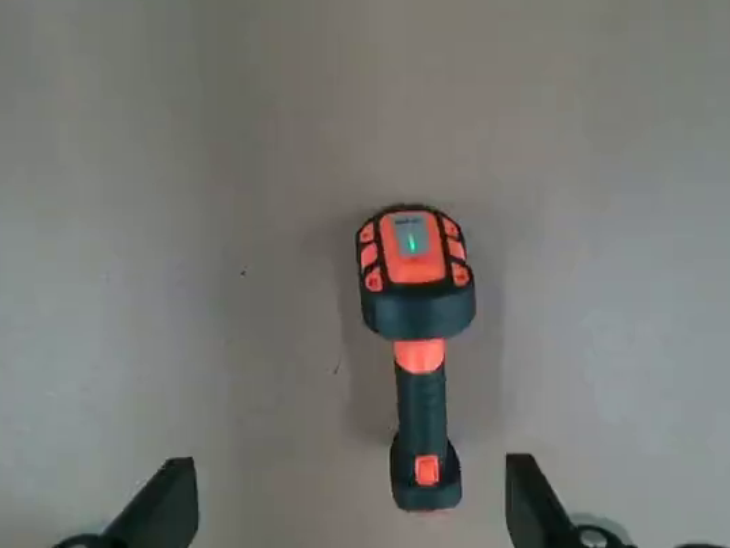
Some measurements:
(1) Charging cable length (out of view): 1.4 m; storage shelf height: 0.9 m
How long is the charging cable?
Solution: The charging cable is 1.4 m long.
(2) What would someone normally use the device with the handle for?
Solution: Scanning barcodes
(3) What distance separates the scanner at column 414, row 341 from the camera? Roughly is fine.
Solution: Around 31 centimeters.
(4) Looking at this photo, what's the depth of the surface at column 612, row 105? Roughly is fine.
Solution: Around 35 centimeters.
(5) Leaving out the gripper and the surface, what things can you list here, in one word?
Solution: Scanner
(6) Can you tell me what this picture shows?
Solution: A black-and-orange handheld scanner lies on a plain greyish surface, with the dark tips of a gripper at the bottom edge.
